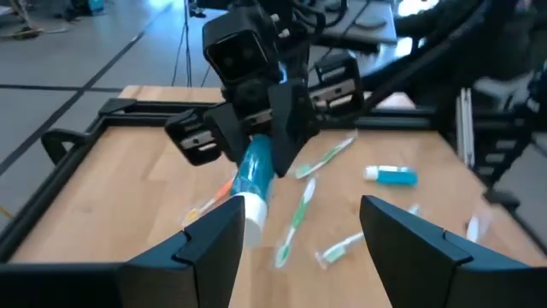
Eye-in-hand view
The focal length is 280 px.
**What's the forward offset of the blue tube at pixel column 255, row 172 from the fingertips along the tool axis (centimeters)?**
6.1 centimeters

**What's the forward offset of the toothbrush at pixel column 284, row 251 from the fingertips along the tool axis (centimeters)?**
21.0 centimeters

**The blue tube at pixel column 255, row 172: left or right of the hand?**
left

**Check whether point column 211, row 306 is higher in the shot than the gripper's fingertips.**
no

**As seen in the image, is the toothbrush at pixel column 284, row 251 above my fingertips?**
no

